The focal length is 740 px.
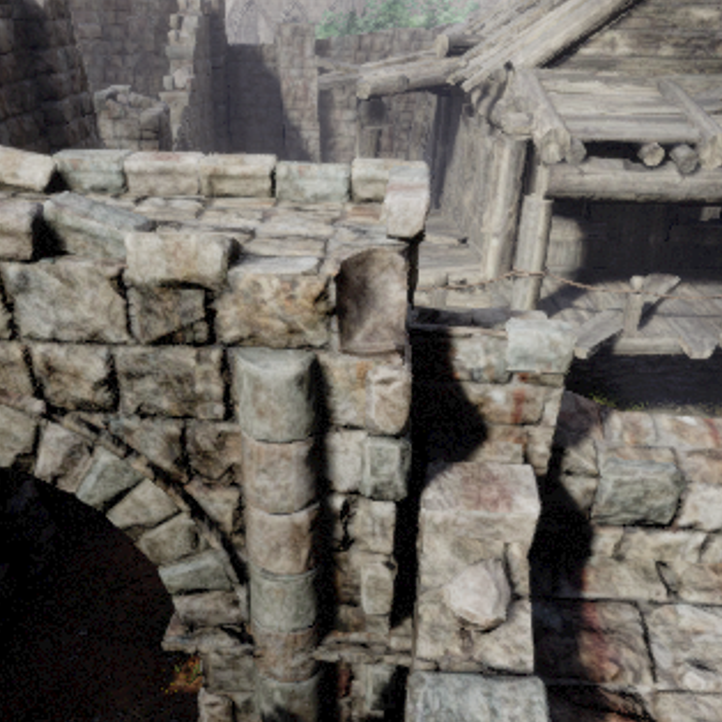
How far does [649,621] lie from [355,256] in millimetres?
3576

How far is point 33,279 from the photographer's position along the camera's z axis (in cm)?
438

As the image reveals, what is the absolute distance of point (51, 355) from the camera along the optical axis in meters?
4.56

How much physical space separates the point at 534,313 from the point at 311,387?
272 centimetres

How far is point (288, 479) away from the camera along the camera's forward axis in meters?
4.52

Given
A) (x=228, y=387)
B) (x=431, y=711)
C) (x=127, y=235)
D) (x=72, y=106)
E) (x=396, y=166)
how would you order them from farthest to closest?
(x=72, y=106), (x=396, y=166), (x=228, y=387), (x=127, y=235), (x=431, y=711)

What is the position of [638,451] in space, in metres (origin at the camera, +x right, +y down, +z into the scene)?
(2.30, 0.78, 6.08)

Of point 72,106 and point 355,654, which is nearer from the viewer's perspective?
point 355,654

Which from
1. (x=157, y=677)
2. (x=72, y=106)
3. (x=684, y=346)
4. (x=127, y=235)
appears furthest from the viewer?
(x=72, y=106)

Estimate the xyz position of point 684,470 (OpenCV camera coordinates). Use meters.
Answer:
(2.63, 0.91, 5.92)

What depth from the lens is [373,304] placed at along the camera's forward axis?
456 centimetres

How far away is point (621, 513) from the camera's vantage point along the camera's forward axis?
5.92 m

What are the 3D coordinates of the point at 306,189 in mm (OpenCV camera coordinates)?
(-409, -1236, 5823)

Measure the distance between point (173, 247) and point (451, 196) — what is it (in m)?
13.7

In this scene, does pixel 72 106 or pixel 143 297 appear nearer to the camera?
pixel 143 297

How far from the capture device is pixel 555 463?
5.86 meters

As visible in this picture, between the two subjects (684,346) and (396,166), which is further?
(684,346)

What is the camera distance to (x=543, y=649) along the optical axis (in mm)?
5160

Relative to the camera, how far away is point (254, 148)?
96.3ft

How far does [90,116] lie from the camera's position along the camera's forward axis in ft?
49.4

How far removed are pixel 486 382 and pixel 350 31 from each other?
4176 cm

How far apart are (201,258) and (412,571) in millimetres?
3191

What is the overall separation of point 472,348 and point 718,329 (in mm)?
7602
